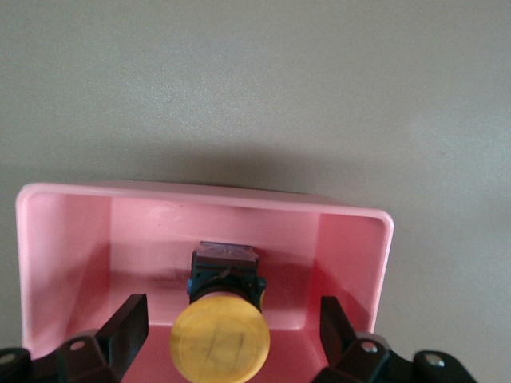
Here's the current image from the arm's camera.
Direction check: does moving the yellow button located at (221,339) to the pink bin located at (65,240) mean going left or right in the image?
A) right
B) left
B)
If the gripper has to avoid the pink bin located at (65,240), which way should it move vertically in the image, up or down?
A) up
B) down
B)
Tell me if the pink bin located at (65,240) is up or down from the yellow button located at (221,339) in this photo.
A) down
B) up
B)
